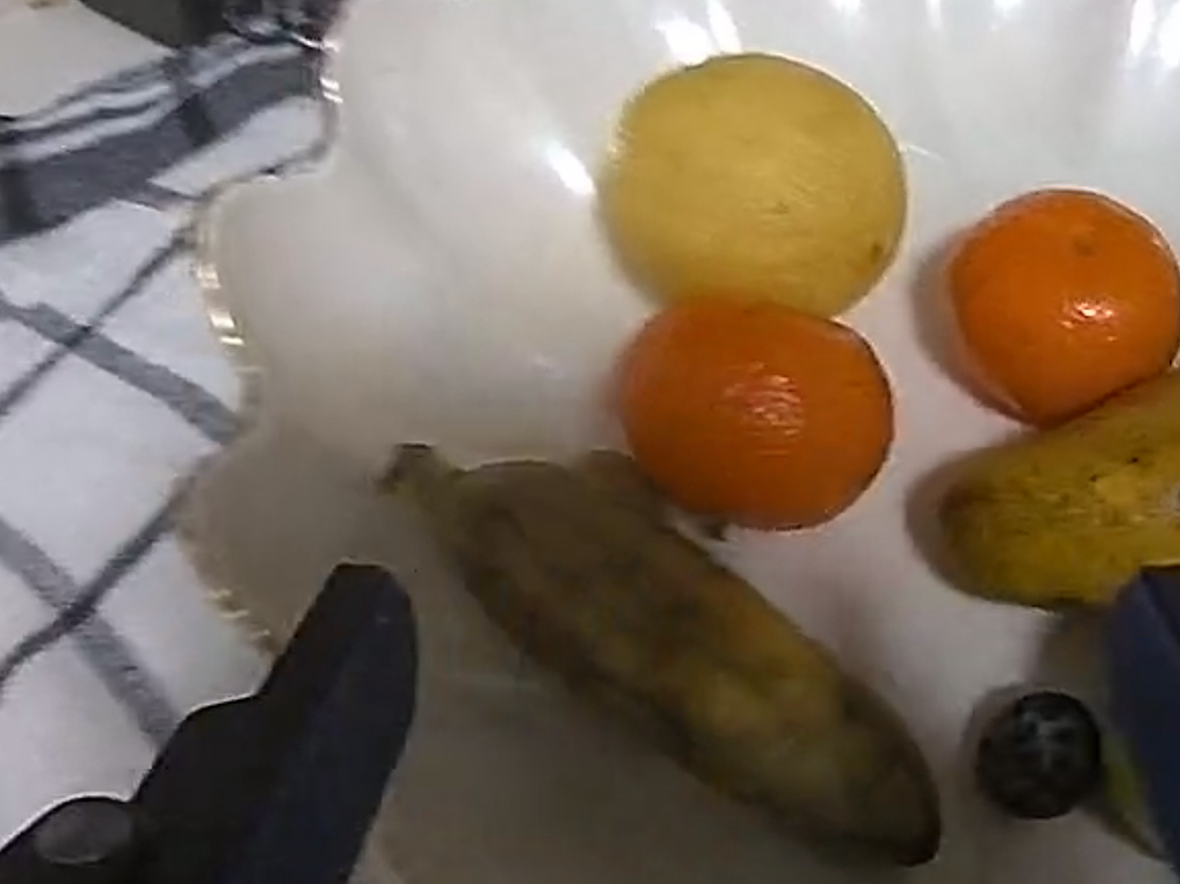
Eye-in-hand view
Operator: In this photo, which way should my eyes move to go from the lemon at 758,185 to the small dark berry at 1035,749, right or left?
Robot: Right
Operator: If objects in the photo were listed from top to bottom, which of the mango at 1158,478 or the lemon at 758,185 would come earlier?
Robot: The lemon
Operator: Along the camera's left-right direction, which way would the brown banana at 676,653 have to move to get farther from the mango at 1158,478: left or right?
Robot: Left
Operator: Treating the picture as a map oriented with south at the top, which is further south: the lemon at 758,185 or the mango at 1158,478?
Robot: The lemon
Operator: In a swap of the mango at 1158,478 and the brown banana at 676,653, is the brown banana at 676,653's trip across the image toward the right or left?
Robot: Right
